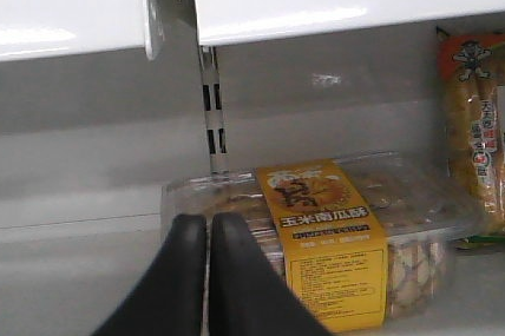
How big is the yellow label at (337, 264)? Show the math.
Real size: about 14.7 cm
Endpoints: (308, 161), (356, 328)
Size in the image = sqrt((356 - 308)^2 + (328 - 161)^2) = 174 px
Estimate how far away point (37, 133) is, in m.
0.608
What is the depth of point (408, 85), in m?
0.576
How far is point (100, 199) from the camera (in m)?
0.630
